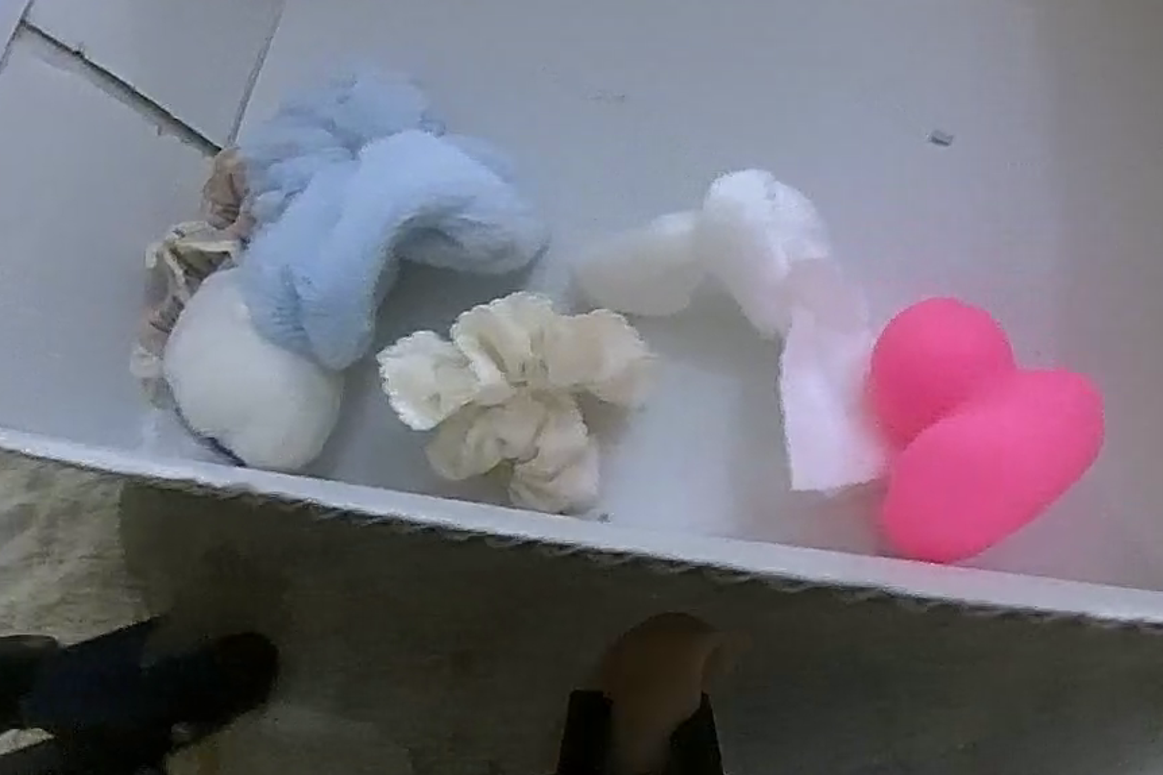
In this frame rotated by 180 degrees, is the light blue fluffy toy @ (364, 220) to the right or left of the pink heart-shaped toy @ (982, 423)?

right

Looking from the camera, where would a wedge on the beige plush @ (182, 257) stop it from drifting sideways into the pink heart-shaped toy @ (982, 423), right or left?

right

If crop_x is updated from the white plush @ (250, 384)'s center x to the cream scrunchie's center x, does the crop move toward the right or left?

right

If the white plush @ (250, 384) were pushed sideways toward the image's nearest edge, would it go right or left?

left

